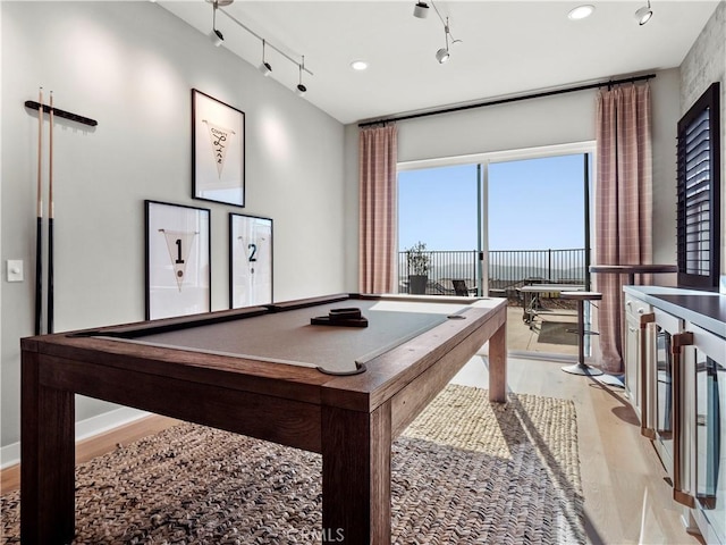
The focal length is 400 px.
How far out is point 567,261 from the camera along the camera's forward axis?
439 centimetres

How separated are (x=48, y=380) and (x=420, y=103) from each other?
4239 millimetres

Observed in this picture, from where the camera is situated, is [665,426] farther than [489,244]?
No

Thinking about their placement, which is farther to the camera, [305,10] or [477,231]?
[477,231]

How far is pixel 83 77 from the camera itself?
94.3 inches

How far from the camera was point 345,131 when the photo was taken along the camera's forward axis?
5223 mm

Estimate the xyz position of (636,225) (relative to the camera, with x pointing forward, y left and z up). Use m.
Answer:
(3.71, -2.54, 0.44)

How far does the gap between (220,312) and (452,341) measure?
1.19 meters

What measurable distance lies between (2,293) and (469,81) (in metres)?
3.97

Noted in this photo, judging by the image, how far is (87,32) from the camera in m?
2.41

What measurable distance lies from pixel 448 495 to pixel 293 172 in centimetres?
344

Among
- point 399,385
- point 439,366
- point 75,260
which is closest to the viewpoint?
point 399,385

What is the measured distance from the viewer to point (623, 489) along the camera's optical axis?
1806 mm

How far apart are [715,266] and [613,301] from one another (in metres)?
1.19

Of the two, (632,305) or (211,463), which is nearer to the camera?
(211,463)

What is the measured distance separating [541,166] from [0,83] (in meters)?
4.53

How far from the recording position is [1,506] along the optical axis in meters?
1.66

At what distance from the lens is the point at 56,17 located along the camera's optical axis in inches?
89.0

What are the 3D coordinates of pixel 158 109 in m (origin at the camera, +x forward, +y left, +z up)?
(2.82, 1.44, 1.15)

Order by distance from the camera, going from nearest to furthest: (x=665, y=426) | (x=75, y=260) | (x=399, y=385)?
(x=399, y=385)
(x=665, y=426)
(x=75, y=260)

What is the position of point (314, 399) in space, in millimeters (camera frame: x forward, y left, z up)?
(889, 107, -281)

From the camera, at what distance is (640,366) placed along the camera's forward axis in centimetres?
226

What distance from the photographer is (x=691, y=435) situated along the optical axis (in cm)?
147
